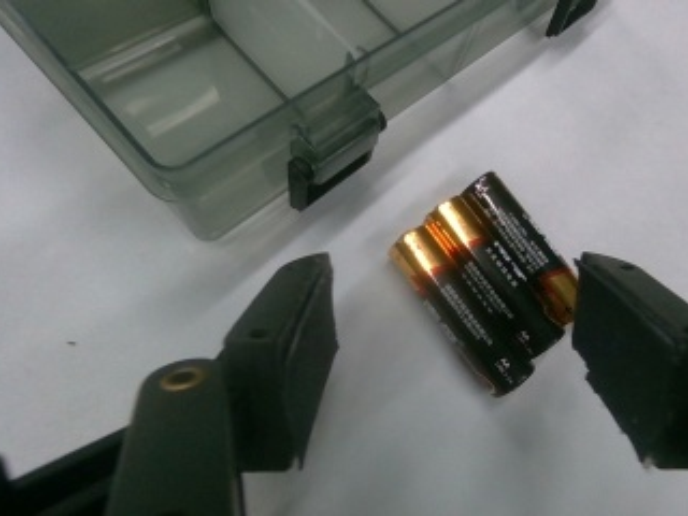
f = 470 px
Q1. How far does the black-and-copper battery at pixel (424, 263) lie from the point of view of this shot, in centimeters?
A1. 12.6 centimeters.

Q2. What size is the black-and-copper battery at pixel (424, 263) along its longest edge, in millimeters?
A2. Around 50 millimeters, longest side.

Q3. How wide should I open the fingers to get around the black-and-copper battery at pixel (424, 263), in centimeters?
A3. It measures about 1.1 centimeters.

